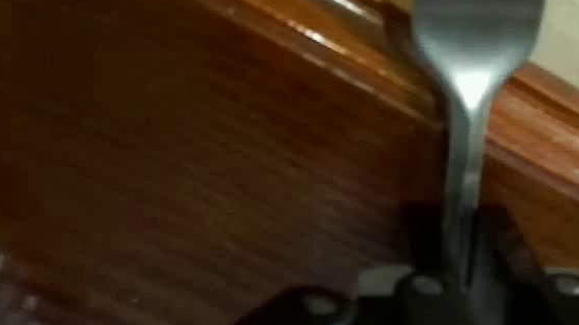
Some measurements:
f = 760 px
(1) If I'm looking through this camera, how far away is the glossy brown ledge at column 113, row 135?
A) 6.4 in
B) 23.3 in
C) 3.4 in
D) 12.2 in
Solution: A
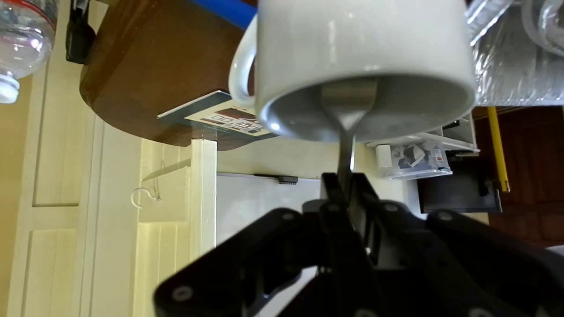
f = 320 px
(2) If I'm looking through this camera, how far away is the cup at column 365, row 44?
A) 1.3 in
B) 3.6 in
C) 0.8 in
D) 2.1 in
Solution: B
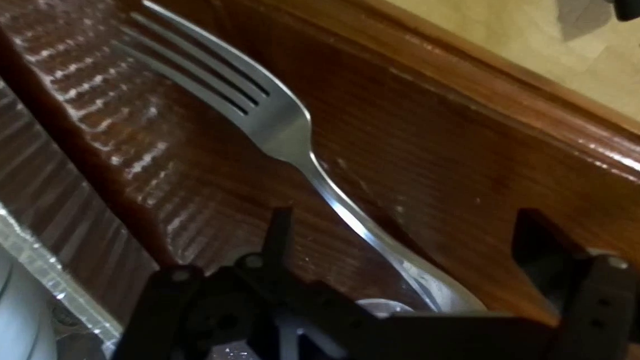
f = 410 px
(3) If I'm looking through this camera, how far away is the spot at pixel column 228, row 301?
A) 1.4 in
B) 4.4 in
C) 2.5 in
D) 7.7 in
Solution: B
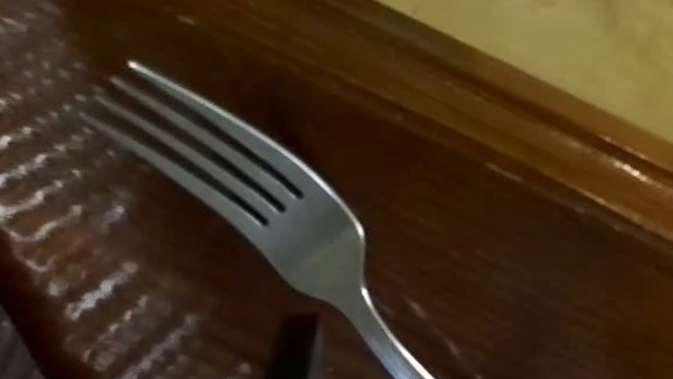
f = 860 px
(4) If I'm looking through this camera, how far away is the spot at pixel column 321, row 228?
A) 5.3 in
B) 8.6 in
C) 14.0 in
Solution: B
